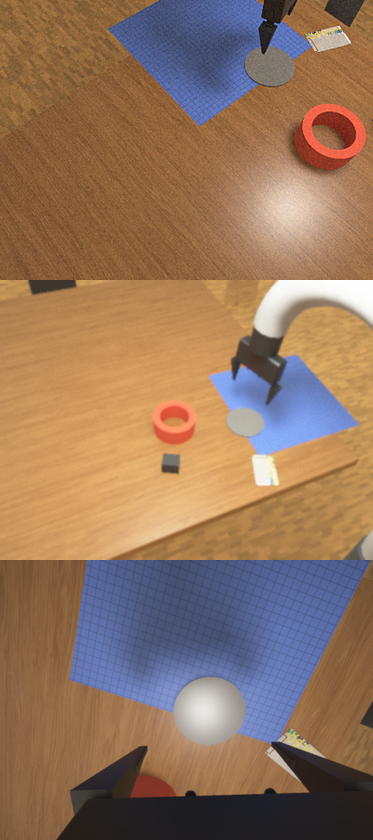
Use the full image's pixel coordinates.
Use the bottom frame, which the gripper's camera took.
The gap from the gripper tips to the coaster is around 10.1 cm.
